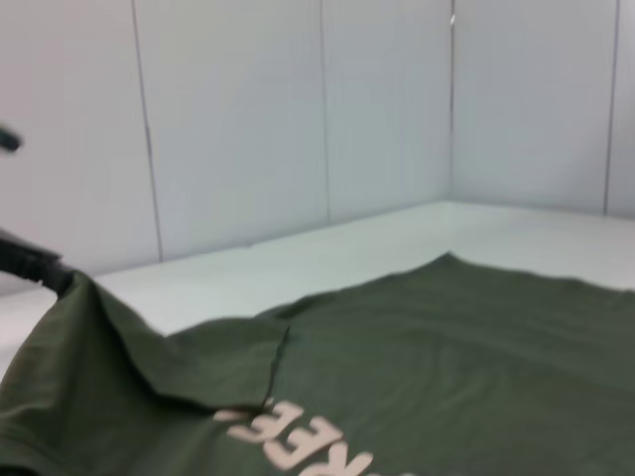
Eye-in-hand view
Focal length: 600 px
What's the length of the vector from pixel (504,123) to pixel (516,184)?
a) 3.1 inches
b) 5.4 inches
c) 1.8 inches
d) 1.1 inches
b)
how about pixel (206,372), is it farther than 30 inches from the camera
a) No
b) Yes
a)
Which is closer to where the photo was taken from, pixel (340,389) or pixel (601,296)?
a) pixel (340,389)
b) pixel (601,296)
a)
